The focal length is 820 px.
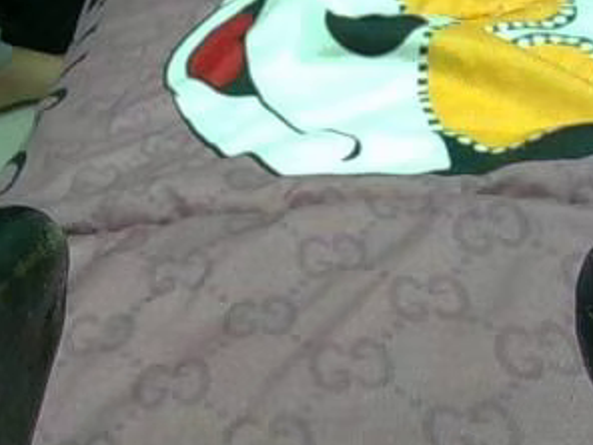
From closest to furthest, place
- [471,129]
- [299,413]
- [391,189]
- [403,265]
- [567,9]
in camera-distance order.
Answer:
[299,413]
[403,265]
[391,189]
[471,129]
[567,9]

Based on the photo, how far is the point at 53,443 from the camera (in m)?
0.17

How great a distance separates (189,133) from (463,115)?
0.285ft

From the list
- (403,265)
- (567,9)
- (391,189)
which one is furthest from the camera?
(567,9)

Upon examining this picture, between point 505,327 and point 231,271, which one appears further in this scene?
point 231,271

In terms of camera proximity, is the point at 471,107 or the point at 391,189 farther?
the point at 471,107

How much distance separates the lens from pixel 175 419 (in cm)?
16.4

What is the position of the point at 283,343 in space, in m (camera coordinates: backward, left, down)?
(-0.173, 0.003, 0.025)

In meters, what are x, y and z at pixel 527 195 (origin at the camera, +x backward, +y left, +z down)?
(-0.205, -0.057, -0.007)

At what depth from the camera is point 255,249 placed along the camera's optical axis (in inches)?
7.85

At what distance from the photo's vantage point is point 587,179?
0.20m

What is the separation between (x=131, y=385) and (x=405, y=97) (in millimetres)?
136

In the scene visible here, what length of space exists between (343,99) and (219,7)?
0.09 metres

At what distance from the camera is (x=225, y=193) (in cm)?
22.7

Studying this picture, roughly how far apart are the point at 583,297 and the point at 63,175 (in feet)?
0.64

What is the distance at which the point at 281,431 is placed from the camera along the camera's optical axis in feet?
0.52

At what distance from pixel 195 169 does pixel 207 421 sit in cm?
9.8

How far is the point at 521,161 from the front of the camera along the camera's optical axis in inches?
8.78

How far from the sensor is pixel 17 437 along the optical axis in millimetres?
86

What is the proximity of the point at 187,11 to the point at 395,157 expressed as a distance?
13.5 centimetres

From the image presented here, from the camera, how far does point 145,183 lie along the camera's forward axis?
0.789 feet

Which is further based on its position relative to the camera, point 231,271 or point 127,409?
point 231,271

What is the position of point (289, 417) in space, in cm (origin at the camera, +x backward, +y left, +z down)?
(-15.9, 0.2, 3.8)
